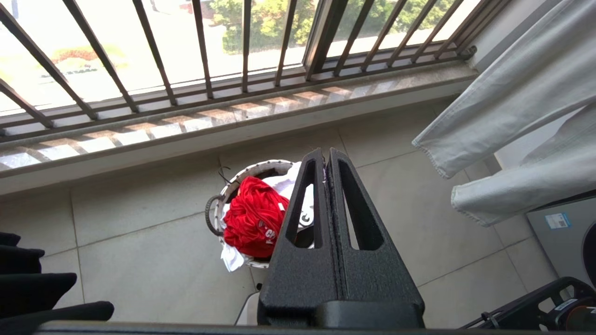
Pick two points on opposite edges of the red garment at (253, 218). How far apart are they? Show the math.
Actual span ≈ 23.4 cm
Edge pixels: (242, 252), (265, 183)
Span in pixels = √((265 − 242)² + (252 − 183)²) = 73 px
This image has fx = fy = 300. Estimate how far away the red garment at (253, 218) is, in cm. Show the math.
Distance = focal length × actual span ÷ span in pixels = 300 × 23.4 ÷ 73 = 96.2 cm
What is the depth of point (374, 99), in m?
1.429
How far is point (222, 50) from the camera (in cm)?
94.8
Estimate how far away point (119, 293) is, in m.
1.174
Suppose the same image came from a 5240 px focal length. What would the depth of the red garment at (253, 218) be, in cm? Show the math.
Distance = focal length × actual span ÷ span in pixels = 5240 × 23.4 ÷ 73 = 1679.7 cm
